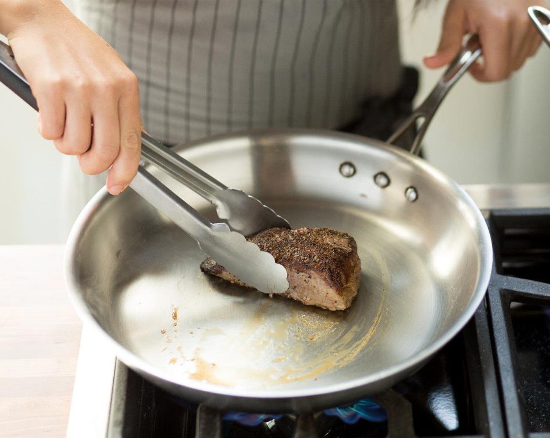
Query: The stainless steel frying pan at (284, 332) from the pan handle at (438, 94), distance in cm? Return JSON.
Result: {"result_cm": 23.6}
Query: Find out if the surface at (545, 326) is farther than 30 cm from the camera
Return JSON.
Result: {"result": true}
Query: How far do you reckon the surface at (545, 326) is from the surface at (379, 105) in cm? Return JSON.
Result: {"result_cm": 31.0}
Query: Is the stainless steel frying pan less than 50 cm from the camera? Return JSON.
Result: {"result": false}
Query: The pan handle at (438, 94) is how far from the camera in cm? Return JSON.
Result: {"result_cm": 76.8}
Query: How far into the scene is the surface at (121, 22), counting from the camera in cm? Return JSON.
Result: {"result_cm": 83.0}
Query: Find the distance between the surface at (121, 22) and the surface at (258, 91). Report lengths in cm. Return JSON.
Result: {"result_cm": 13.3}
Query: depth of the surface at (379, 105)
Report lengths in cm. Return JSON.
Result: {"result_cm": 92.9}
